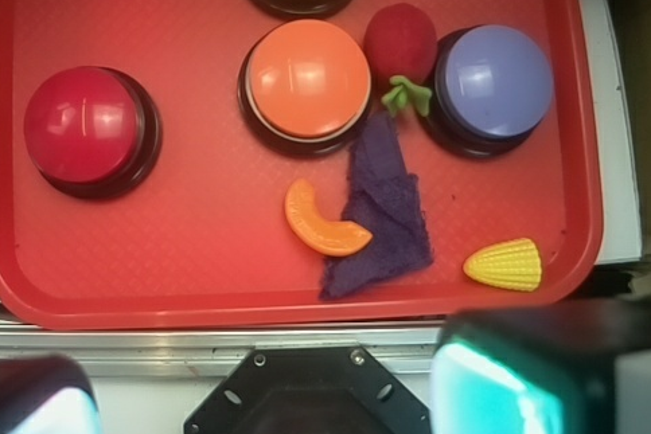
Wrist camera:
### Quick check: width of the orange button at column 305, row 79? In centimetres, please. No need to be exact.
About 8 centimetres.

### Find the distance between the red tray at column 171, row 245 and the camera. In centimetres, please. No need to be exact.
About 29 centimetres from the camera.

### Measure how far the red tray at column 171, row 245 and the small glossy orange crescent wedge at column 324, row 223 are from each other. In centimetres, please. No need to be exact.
10 centimetres

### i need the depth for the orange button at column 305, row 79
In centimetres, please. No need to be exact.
Around 26 centimetres.

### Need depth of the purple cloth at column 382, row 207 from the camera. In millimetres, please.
Its depth is about 275 millimetres.

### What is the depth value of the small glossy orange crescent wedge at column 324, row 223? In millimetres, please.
I'd say 277 millimetres.

